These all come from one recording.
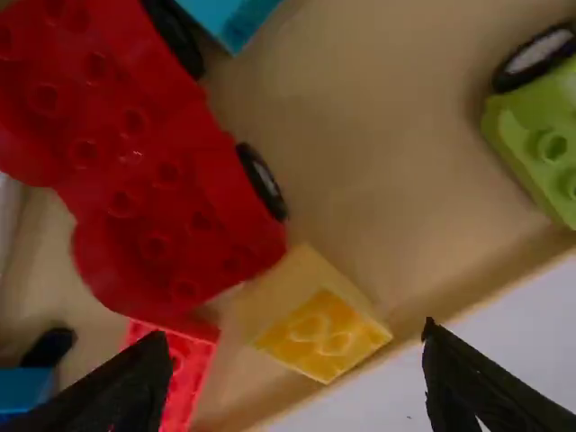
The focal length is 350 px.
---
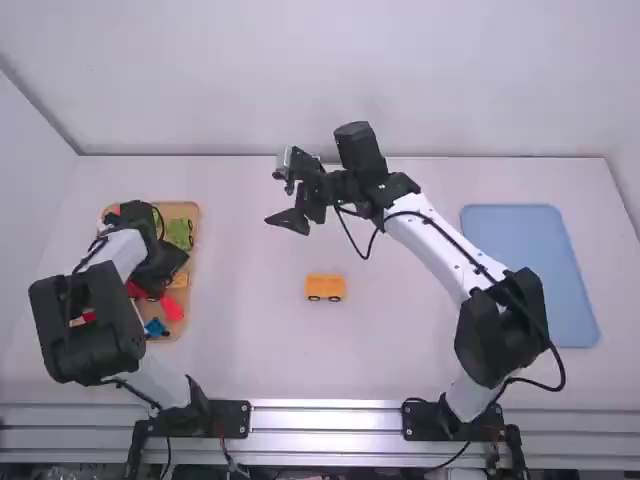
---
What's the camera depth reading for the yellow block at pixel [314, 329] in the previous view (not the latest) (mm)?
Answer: about 113 millimeters
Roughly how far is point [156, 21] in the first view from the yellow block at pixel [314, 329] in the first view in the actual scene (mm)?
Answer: about 99 millimeters
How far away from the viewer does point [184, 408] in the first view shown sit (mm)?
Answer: about 134 millimeters
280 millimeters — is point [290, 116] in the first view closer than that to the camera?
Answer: yes
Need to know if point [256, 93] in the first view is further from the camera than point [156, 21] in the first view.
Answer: yes
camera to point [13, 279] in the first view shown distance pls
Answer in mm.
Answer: about 128 millimeters
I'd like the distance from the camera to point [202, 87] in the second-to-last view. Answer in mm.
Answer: about 113 millimeters
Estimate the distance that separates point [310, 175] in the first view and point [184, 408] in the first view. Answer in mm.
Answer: about 100 millimeters
